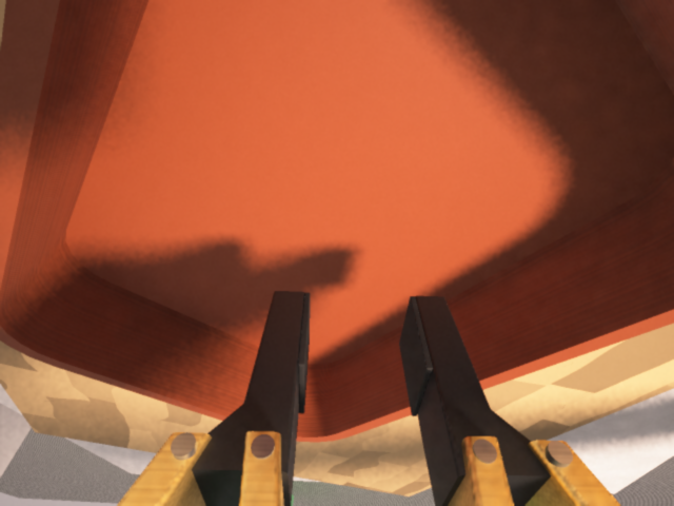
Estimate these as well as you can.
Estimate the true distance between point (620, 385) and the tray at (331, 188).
Approximately 21.6cm

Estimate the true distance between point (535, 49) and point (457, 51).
Approximately 1.9cm

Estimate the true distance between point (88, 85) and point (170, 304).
Approximately 12.0cm

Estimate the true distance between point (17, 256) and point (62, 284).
Approximately 5.2cm

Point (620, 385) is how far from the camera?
Approximately 21.8cm

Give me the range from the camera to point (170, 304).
Approximately 18.5cm

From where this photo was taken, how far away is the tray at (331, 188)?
Approximately 12.8cm

